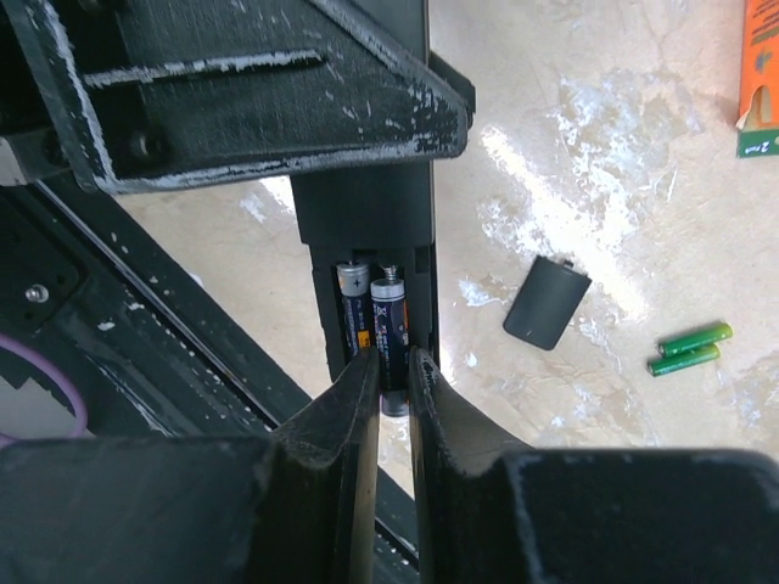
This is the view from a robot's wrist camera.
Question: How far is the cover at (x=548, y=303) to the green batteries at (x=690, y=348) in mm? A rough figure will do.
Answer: 97 millimetres

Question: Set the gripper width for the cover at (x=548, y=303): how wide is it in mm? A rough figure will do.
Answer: 39 millimetres

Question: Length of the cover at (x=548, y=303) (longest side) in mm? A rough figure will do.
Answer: 59 millimetres

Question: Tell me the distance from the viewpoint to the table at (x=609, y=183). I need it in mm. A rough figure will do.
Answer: 298 millimetres

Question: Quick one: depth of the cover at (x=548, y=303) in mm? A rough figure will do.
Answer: 314 millimetres

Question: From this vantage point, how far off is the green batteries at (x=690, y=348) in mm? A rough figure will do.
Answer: 309 millimetres

